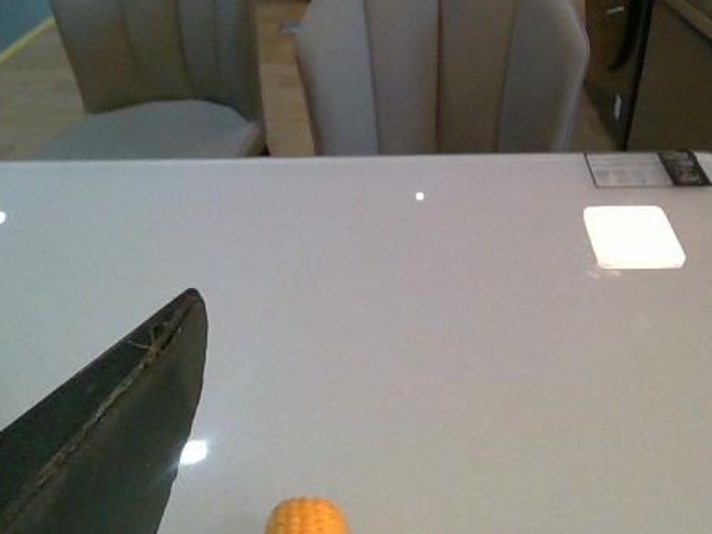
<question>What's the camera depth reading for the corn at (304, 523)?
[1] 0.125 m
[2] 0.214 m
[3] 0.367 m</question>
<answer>[3] 0.367 m</answer>
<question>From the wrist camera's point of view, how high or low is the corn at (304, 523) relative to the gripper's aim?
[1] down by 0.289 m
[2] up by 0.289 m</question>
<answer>[1] down by 0.289 m</answer>
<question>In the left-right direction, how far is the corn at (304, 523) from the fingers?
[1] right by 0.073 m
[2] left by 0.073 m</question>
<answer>[2] left by 0.073 m</answer>
